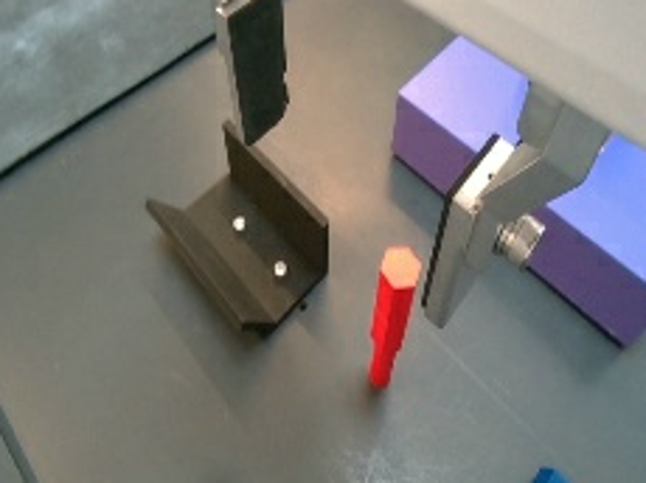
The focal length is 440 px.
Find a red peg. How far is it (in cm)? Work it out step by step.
Location: (389, 315)
Edges: (373, 313), (406, 320)
Size in pixels = √((406 - 373)² + (320 - 313)²) = 34 px
Actual size ≈ 2.0 cm
Depth = focal length × actual size / size in pixels = 440 × 2.0 / 34 = 25.9 cm
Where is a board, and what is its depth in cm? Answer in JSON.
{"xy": [633, 223], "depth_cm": 31.5}
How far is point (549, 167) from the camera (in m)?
0.09
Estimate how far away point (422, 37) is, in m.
0.51
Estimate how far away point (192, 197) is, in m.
0.40
